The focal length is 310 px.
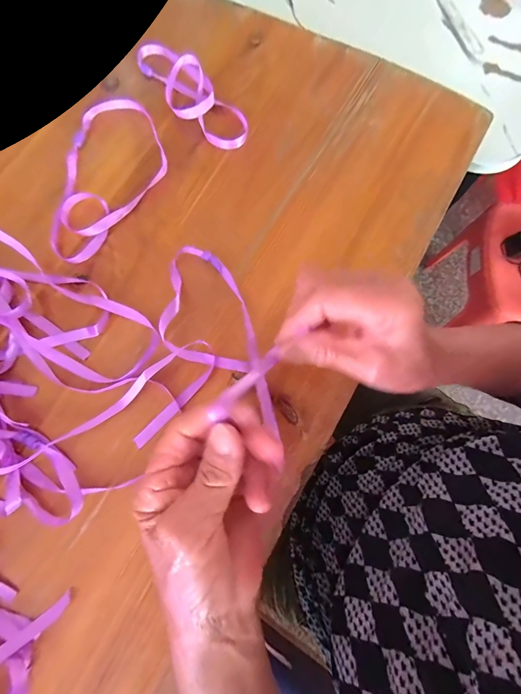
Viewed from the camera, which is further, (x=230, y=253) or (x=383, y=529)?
(x=230, y=253)

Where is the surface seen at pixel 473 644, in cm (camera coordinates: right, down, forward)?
(10.3, 14.4, 15.0)

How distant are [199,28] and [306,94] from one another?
156 millimetres

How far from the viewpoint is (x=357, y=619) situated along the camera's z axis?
0.214 metres

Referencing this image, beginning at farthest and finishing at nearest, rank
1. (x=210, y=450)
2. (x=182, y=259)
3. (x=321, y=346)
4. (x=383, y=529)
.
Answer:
1. (x=182, y=259)
2. (x=383, y=529)
3. (x=321, y=346)
4. (x=210, y=450)

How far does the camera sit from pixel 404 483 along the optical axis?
0.865 feet

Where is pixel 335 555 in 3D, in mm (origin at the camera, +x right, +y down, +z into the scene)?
(69, 193, 287)

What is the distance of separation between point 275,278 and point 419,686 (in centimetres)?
29.4

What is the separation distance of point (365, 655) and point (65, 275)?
38.2cm

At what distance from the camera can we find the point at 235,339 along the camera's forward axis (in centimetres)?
28.5

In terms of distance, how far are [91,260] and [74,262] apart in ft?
0.052

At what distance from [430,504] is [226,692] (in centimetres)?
16.6

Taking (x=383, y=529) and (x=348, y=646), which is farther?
(x=383, y=529)

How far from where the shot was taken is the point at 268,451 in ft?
0.563

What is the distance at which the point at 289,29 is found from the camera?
368 millimetres

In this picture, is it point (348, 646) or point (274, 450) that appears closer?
point (274, 450)

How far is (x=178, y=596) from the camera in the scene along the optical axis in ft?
0.488

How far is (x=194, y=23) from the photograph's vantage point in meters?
0.367

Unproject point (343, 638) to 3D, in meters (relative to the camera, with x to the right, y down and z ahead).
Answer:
(0.057, 0.201, 0.214)

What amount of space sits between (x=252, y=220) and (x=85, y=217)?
0.545 ft

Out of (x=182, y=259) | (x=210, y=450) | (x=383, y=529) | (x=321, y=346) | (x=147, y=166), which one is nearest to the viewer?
(x=210, y=450)

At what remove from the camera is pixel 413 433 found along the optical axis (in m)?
0.329

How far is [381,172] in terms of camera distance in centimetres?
32.2
